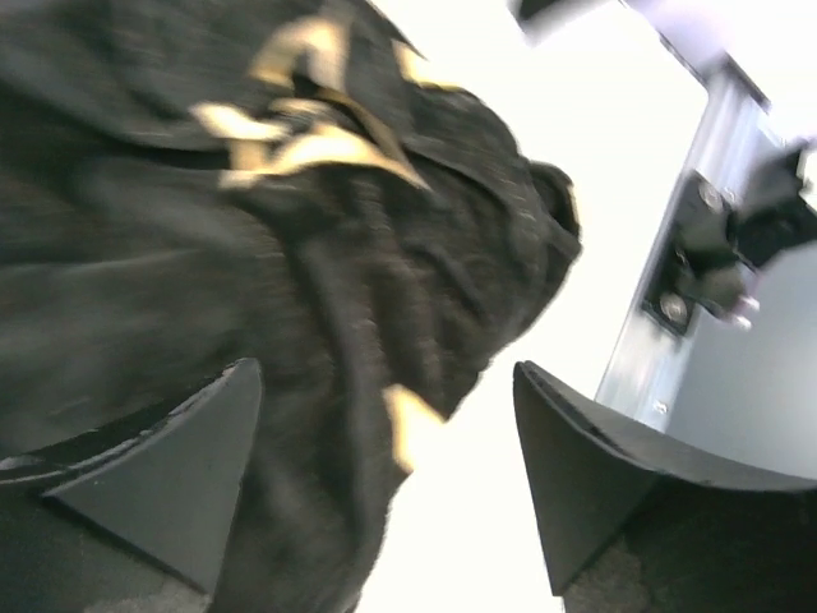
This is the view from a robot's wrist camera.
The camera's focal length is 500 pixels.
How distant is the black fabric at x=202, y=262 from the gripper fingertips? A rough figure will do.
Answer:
0.16 m.
